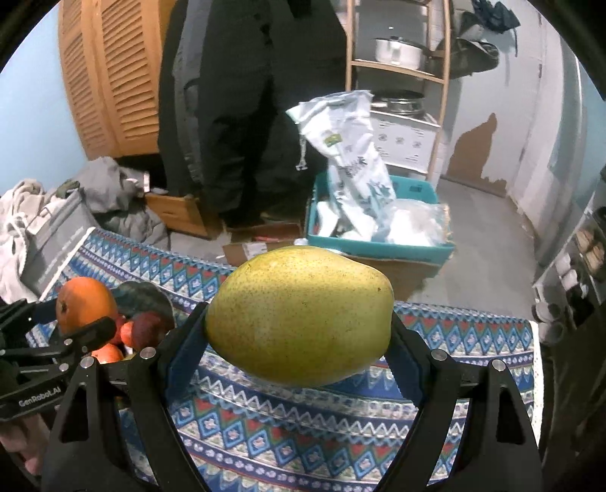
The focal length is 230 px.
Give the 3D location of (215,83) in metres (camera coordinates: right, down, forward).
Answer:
(-0.169, -0.353, 0.401)

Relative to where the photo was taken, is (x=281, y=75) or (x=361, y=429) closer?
(x=361, y=429)

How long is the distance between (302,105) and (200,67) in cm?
26.2

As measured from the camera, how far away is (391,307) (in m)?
0.094

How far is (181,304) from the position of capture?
14.63 inches

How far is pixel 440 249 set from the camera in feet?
1.469

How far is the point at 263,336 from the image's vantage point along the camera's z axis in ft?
0.272

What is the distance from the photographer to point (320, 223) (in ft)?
1.875

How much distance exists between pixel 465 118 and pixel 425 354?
1.612 meters

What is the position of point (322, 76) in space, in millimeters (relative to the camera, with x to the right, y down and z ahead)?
(75, -436, 487)

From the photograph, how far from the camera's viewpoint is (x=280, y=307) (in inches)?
3.32

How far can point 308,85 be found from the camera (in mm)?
460

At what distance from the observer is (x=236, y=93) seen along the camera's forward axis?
0.421 metres

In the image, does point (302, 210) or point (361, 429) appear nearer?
point (361, 429)

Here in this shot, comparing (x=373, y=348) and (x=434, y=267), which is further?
(x=434, y=267)

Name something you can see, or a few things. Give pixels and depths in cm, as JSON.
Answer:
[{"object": "pear", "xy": [299, 314], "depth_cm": 8.3}]

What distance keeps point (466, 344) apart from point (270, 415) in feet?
1.053

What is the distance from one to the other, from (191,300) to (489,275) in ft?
3.821
